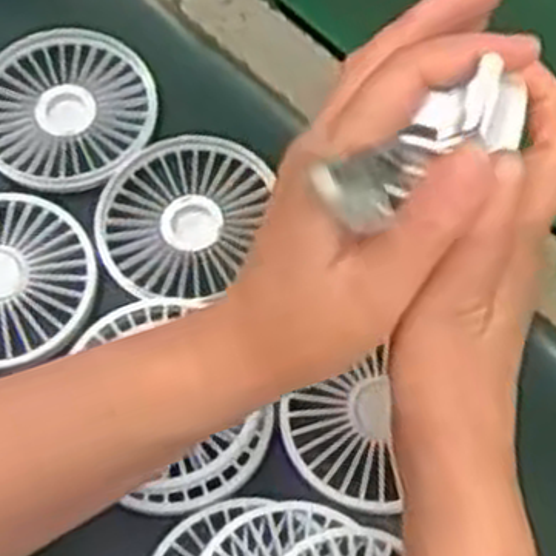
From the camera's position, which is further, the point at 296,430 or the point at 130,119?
the point at 130,119

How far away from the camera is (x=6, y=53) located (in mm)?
619

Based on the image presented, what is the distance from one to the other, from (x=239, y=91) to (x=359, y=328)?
0.245 metres

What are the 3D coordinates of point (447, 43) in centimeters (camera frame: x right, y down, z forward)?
(5.7, -7.8, 39.0)

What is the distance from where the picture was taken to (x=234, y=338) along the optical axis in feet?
1.324

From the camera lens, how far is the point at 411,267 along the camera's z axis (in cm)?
38.0

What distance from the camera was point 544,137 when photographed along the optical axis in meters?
0.423

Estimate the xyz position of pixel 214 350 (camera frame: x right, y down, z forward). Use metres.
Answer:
(-0.021, 0.025, 0.407)

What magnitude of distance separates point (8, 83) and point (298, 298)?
284 millimetres

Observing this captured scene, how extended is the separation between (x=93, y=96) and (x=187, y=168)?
6.5 centimetres

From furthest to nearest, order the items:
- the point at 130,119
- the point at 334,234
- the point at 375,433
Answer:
1. the point at 130,119
2. the point at 375,433
3. the point at 334,234

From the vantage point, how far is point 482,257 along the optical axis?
1.269 ft

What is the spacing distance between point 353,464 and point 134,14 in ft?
0.887

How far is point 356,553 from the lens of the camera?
19.47 inches

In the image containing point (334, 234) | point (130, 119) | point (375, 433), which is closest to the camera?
point (334, 234)

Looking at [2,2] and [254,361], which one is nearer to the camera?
[254,361]

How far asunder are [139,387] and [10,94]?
25.0 centimetres

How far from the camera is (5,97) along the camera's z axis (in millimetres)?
610

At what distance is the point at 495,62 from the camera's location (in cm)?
38.4

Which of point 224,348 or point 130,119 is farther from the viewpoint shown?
point 130,119

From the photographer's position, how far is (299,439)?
1.722 feet

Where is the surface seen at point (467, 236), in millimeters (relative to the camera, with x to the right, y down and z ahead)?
(62, -14, 383)

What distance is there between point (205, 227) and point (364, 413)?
12.3cm
